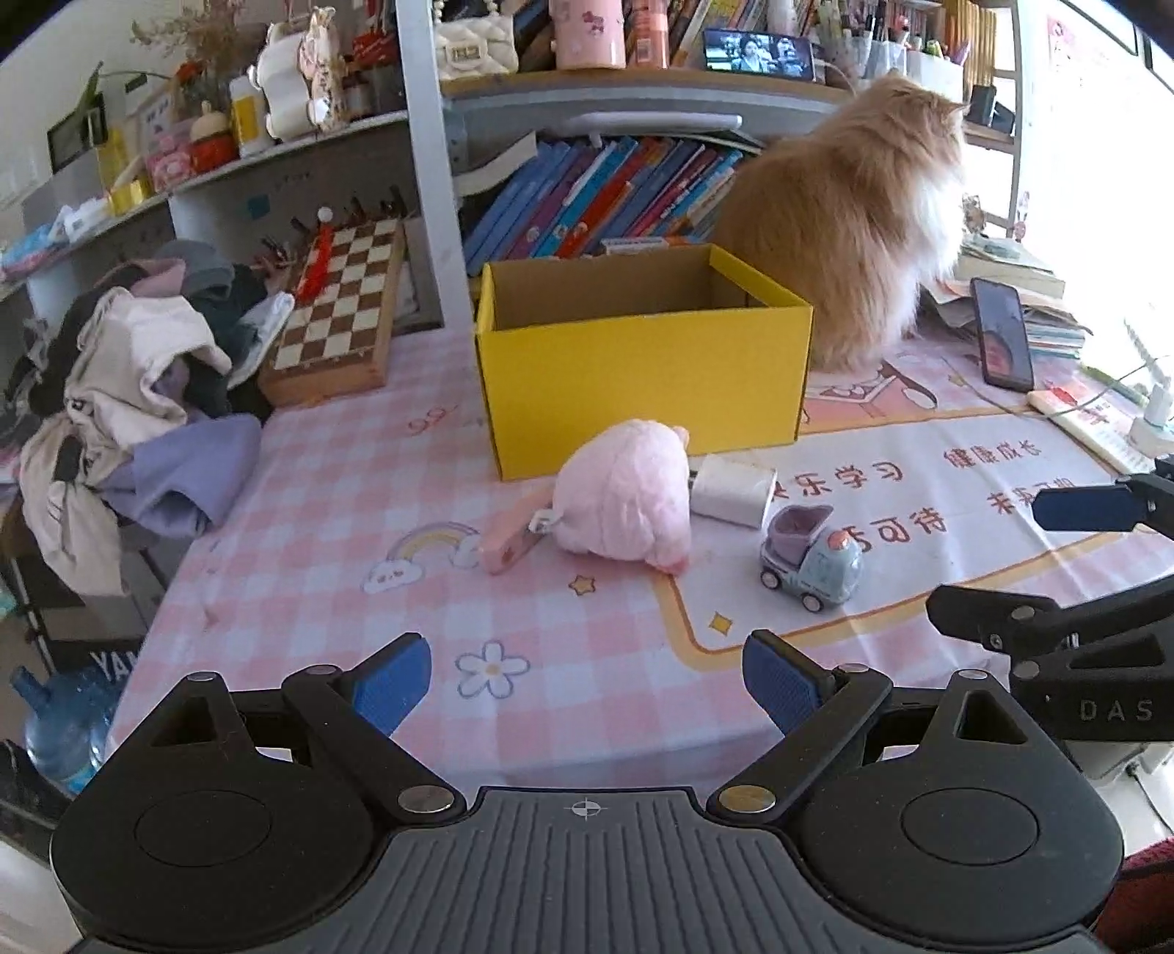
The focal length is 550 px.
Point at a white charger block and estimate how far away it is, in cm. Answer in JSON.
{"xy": [734, 488], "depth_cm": 34.1}
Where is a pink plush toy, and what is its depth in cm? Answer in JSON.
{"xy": [624, 498], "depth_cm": 28.4}
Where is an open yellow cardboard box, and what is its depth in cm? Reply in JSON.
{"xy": [645, 368], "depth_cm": 35.8}
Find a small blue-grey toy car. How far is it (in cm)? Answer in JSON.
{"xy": [811, 562], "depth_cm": 27.9}
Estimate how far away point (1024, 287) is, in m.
0.527
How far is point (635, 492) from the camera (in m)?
0.284
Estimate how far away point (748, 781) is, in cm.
6.3
